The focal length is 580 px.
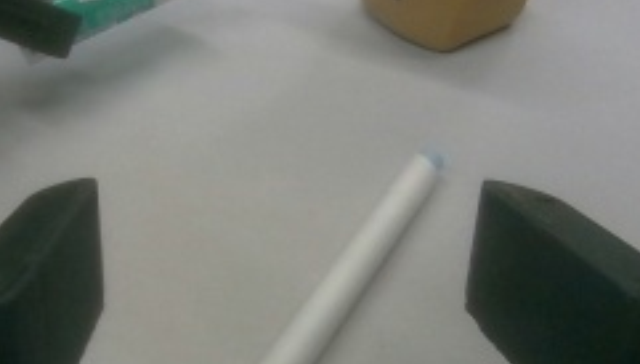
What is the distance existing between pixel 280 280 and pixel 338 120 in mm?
88

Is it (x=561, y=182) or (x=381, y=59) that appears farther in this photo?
(x=381, y=59)

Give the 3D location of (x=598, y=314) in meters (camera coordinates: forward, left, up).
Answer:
(0.077, -0.034, -0.016)

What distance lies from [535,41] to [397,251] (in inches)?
5.75

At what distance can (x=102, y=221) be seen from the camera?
0.738 feet

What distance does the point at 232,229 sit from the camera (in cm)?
21.9

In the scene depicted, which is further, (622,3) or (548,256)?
(622,3)

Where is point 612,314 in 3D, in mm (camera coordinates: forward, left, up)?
(75, -35, -16)

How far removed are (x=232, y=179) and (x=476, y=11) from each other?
0.137 m

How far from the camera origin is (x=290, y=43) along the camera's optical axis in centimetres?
30.8

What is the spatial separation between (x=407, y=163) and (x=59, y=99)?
180 mm

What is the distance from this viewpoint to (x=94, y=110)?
0.277m

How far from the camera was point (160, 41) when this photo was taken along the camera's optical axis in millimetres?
319

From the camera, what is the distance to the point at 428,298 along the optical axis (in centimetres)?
19.5

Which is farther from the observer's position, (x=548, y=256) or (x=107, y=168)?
(x=107, y=168)

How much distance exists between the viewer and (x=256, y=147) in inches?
9.87

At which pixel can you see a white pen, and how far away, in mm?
(343, 288), 190 mm

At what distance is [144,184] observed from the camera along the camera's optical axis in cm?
23.8
